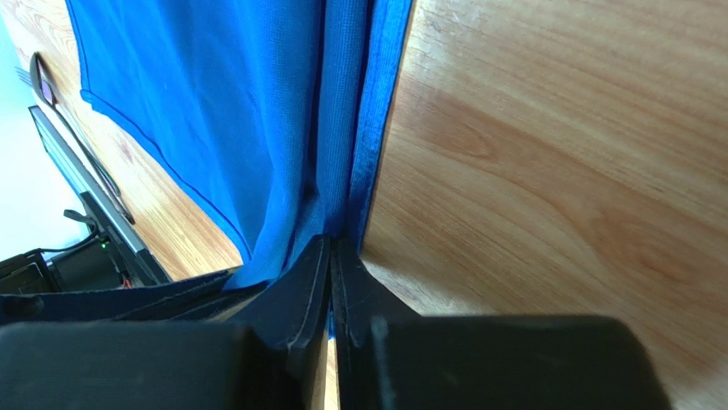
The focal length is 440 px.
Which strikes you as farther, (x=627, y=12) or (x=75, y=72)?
(x=75, y=72)

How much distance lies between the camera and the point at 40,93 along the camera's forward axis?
1.455ft

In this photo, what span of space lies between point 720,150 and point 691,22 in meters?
0.02

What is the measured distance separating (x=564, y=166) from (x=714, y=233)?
2.5cm

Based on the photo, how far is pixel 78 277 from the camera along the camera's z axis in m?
0.44

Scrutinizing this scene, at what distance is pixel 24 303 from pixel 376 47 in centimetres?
12.3

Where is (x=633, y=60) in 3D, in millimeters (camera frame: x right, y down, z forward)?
(43, -23, 71)

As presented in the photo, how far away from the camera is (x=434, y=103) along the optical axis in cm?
10.2

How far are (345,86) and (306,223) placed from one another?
54mm

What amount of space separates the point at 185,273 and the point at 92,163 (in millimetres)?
176

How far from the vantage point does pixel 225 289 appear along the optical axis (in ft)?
0.53

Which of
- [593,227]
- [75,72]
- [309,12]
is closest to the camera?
[593,227]

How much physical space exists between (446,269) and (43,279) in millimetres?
455

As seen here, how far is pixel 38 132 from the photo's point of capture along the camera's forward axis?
0.61 meters

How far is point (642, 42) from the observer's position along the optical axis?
7.0 cm

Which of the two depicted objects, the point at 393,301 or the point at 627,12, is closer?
the point at 627,12

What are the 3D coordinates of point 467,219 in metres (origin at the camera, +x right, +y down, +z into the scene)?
(0.025, 0.003, 0.109)

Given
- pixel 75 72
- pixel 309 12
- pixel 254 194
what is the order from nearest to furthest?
pixel 309 12
pixel 254 194
pixel 75 72

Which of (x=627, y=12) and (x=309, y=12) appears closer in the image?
(x=627, y=12)

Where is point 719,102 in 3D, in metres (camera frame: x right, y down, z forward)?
(0.052, -0.015, 0.067)

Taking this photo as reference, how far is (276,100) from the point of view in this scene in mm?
127

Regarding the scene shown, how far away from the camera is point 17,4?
0.39 meters

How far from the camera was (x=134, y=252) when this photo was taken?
43.0 centimetres
